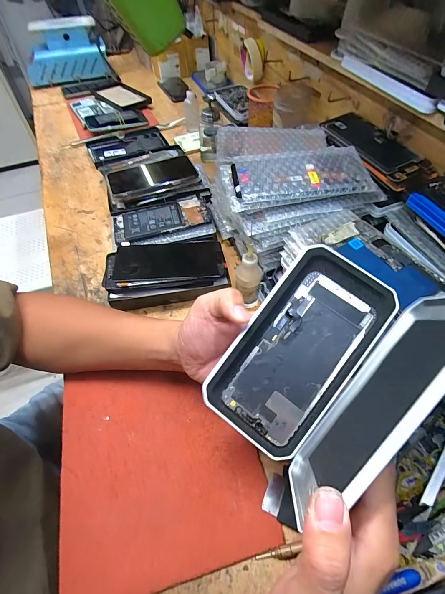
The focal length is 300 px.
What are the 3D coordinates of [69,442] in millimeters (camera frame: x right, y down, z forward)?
(-168, 159, 327)

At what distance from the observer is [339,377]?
9.93 inches

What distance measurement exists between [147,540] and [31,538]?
141 millimetres

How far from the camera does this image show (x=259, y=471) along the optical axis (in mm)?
313

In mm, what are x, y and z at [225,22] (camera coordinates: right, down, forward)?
(7, -735, 800)

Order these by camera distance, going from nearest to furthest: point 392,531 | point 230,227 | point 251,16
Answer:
point 392,531 < point 230,227 < point 251,16

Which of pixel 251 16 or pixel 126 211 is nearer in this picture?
pixel 126 211

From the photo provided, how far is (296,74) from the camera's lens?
0.633 metres

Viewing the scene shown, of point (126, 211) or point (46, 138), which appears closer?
point (126, 211)

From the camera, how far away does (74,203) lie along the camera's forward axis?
0.575 metres

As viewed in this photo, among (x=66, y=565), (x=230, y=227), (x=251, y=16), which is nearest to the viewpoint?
(x=66, y=565)

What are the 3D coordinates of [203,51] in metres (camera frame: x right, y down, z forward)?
(-0.056, -0.738, 0.895)

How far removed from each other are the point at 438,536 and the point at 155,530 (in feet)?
0.871

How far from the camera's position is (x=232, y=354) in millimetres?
266

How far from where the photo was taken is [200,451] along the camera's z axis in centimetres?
32.3

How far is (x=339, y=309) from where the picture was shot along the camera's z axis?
0.864ft

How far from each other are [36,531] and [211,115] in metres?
0.701

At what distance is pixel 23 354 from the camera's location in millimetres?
347

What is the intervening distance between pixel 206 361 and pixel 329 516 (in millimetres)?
170

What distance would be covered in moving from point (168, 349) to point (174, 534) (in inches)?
6.76

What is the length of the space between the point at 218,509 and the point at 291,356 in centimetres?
17.2

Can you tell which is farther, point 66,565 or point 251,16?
point 251,16

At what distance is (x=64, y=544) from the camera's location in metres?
0.269
